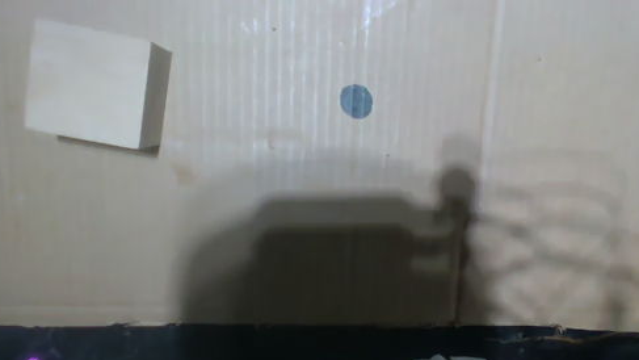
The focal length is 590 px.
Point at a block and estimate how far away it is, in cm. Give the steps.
Location: (99, 71)
Edge pixels: (29, 73), (165, 98)
Span in pixels = sqrt((165 - 29)^2 + (98 - 73)^2) = 138 px
True span: about 7.3 cm
Depth = focal length * true span / span in pixels = 590 * 7.3 / 138 = 31.2 cm
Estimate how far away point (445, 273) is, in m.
0.420
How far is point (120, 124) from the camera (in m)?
0.320
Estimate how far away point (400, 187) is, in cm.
40.4
